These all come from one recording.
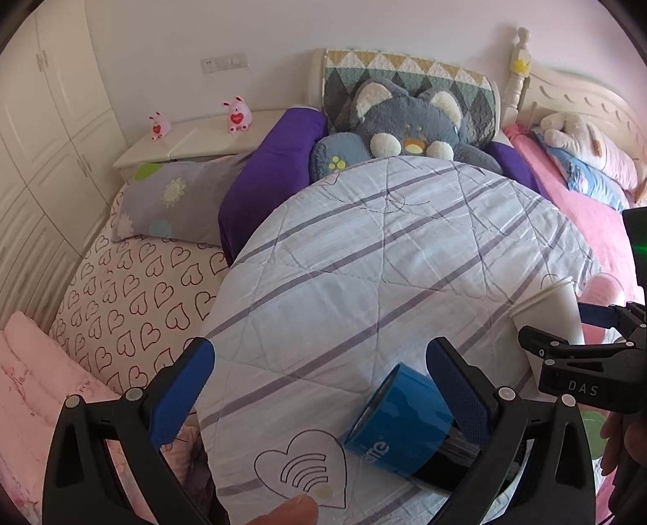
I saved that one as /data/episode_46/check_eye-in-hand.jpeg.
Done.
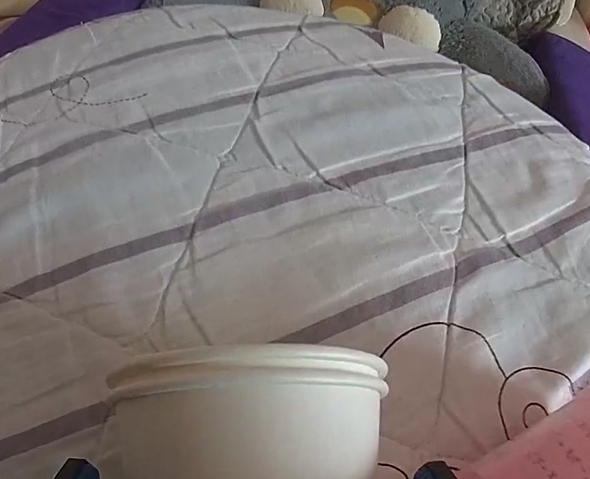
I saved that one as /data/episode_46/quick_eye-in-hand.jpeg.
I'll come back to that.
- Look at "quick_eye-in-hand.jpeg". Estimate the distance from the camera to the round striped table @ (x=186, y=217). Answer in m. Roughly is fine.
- 0.19 m
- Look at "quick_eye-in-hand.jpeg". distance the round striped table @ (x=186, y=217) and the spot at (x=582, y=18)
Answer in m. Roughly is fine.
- 1.03 m
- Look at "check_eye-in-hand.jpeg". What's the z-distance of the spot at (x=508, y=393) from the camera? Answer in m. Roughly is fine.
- 0.06 m
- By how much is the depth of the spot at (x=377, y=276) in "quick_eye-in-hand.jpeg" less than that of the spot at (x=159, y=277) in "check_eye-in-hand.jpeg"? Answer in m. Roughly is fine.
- 0.57 m
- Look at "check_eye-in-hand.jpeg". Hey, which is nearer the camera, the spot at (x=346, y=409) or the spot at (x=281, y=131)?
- the spot at (x=346, y=409)
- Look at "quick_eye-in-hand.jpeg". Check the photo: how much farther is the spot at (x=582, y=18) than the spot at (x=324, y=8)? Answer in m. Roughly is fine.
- 0.14 m
